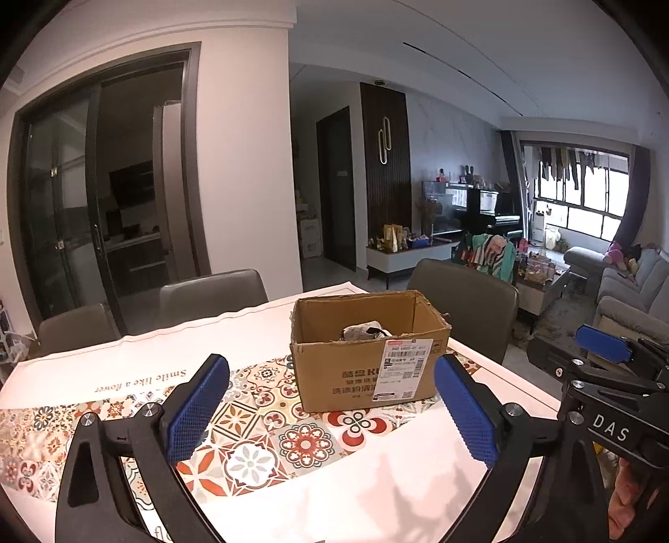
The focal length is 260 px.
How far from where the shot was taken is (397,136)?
2.51 meters

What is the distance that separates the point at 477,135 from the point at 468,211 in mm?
1335

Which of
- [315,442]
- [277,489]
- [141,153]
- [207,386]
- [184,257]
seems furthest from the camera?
[141,153]

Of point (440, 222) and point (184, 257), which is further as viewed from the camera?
point (440, 222)

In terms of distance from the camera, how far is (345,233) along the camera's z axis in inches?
126.68

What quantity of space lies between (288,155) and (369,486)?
158.4cm

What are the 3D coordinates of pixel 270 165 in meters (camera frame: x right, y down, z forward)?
(-0.359, -0.703, 1.379)

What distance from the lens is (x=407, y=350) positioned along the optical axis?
340mm

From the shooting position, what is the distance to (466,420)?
0.256 feet

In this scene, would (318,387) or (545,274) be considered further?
(545,274)

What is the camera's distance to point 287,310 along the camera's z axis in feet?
2.42

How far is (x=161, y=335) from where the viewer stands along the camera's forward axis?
24.26 inches

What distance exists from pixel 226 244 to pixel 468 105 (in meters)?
3.61

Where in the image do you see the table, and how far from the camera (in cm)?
(223, 336), 61.9 cm

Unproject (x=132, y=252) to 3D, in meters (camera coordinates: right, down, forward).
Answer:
(-2.501, -0.402, 2.515)

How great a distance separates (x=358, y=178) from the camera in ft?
8.70

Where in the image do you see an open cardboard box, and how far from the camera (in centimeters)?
[367,367], 34.6 centimeters

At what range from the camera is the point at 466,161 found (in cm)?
314.4
